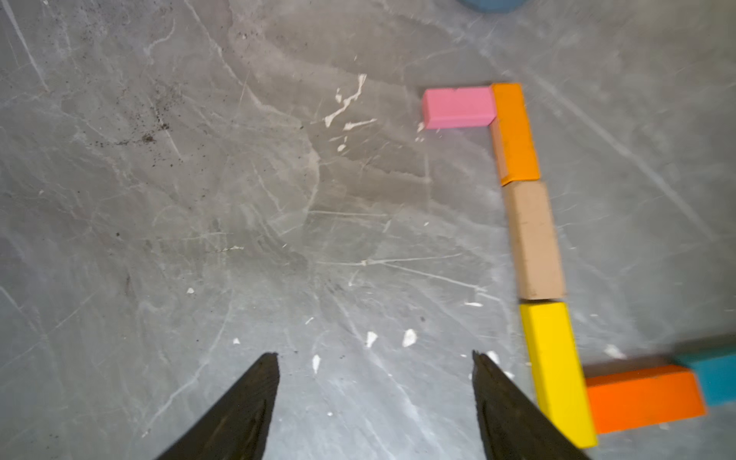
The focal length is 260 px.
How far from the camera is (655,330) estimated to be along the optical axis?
0.211 m

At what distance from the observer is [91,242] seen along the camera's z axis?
0.195 metres

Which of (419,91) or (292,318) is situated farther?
(419,91)

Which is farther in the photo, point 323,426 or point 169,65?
point 169,65

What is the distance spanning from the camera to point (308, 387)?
0.186m

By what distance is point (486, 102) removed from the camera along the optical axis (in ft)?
0.742

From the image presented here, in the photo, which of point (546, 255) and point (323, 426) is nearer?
point (323, 426)

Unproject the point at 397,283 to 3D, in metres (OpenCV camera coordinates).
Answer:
(0.022, 0.045, 0.205)

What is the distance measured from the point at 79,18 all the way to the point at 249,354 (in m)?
0.317

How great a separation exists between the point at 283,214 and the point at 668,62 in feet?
1.367

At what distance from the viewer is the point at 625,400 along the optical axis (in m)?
0.185

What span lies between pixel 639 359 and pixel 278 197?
31.5 cm

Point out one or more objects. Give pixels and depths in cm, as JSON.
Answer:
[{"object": "yellow block", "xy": [556, 370], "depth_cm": 18.6}]

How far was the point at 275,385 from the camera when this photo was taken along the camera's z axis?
0.315 ft

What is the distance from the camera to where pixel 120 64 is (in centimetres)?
22.5

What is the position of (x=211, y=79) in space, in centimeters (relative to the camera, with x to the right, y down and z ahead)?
(-14.2, -11.9, 22.9)

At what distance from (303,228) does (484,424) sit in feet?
0.540

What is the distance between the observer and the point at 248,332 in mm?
190
